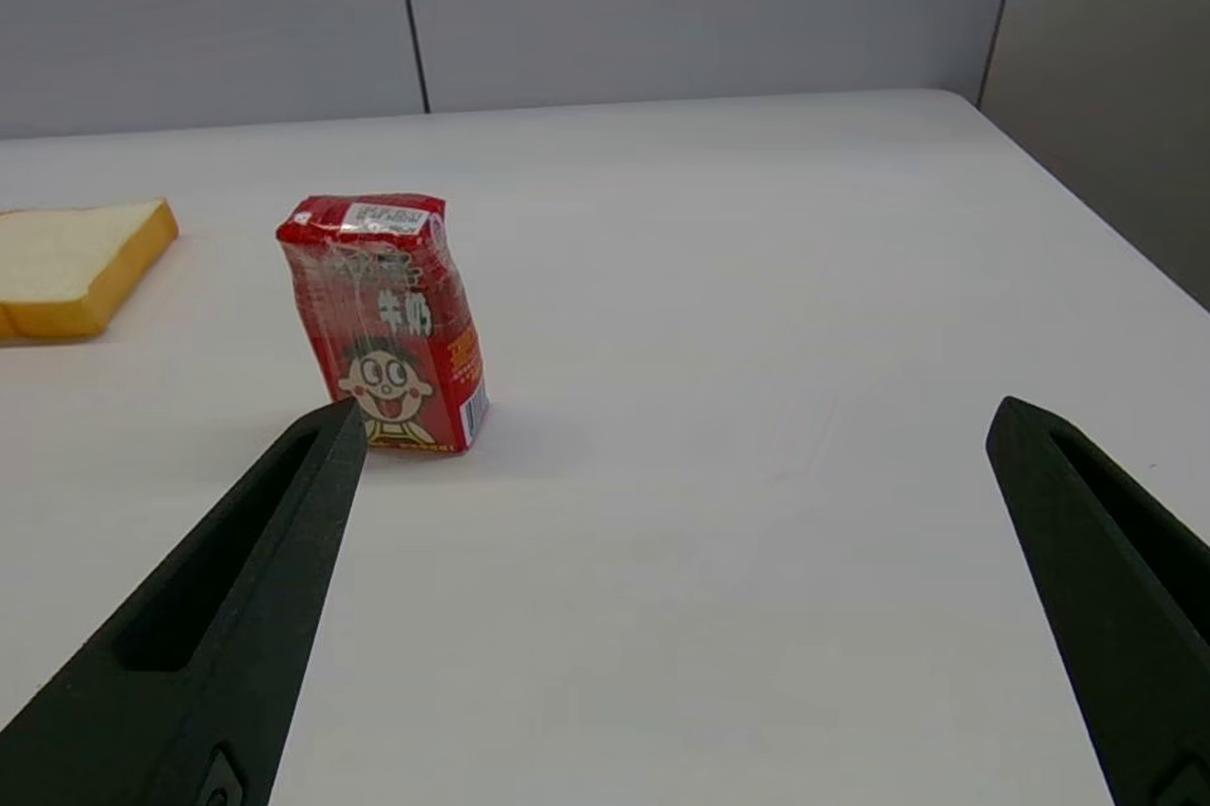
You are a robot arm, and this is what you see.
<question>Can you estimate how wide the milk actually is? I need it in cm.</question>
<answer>5.2cm</answer>
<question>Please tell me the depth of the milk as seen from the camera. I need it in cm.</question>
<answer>25.5cm</answer>
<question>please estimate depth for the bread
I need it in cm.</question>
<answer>38.2cm</answer>
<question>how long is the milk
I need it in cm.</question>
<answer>8.6cm</answer>
